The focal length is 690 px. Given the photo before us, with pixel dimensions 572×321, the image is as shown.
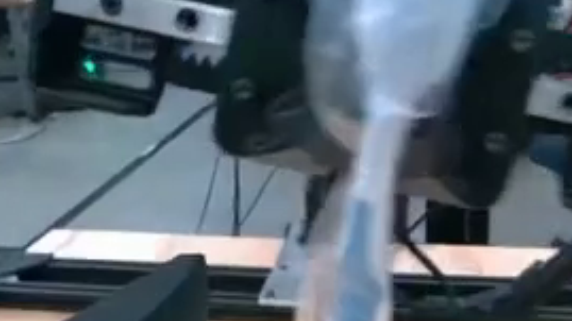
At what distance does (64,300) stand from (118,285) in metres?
0.05

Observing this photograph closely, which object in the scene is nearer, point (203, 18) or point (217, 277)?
point (203, 18)

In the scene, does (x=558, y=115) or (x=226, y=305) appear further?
(x=226, y=305)

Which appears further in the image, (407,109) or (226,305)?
(226,305)

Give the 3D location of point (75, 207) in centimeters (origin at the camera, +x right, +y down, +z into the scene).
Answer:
(-97.8, 21.8, 328.8)

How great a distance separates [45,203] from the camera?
11.082 ft

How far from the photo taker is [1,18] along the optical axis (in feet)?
16.45

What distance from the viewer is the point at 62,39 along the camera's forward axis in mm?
192

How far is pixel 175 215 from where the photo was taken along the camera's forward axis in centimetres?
315.5

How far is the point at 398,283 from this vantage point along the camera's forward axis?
647 millimetres

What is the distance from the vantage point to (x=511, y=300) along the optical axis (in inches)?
22.92

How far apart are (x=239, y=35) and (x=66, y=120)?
490.4 centimetres

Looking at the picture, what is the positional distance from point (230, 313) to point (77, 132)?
4.12 meters

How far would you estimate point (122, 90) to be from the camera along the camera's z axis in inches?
7.74

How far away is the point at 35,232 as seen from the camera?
3.05 m

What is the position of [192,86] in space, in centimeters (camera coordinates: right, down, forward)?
(-2.5, -2.0, 19.1)

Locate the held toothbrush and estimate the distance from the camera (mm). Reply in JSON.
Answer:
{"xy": [379, 64], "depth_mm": 107}

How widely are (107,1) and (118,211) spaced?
316.4 cm
